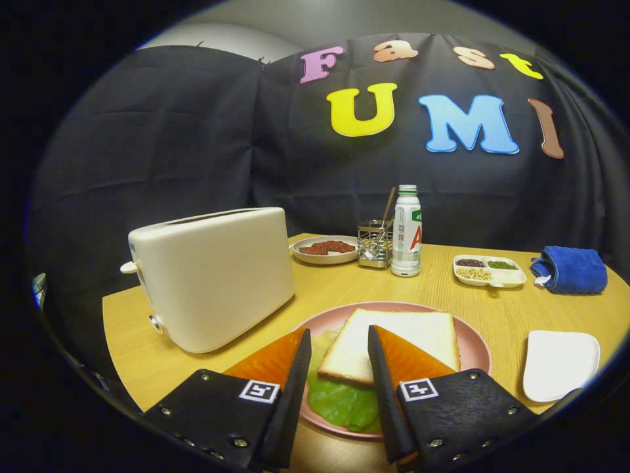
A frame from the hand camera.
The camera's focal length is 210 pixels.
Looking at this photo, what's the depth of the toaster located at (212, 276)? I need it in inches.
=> Measured from the camera, the toaster located at (212, 276) is 8.5 inches away.
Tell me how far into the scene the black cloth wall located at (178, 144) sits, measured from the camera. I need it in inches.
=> By my estimate, the black cloth wall located at (178, 144) is 29.9 inches from the camera.
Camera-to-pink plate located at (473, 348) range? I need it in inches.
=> The pink plate located at (473, 348) is at a depth of 5.7 inches.
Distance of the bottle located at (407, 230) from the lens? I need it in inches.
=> From the lens, the bottle located at (407, 230) is about 15.2 inches away.
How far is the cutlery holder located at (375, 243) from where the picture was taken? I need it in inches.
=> The distance between the lens and the cutlery holder located at (375, 243) is 18.7 inches.
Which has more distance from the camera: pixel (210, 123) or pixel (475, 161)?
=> Of pixel (475, 161) and pixel (210, 123), the more remote from the camera is pixel (210, 123).
